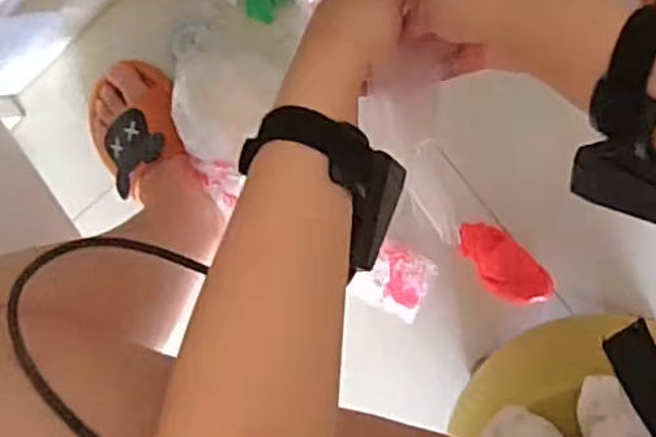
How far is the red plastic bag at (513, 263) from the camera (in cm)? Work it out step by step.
Edge pixels: (461, 224), (540, 302)
Physical span ≈ 11.0 cm
Apparent span = √((540 − 461)² + (302 − 224)²) = 111 px
Focal length ≈ 730 px
Distance = focal length × physical span / apparent span = 730 × 11.0 / 111 = 72.3 cm
